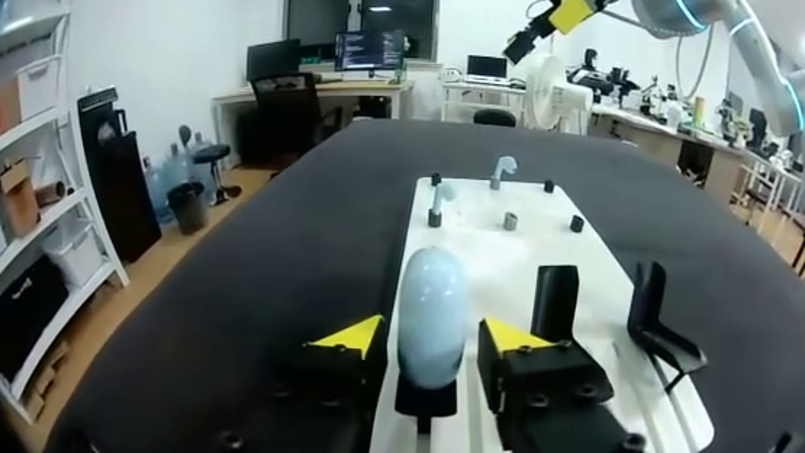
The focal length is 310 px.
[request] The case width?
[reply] 2.4 cm
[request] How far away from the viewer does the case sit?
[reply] 9.3 cm
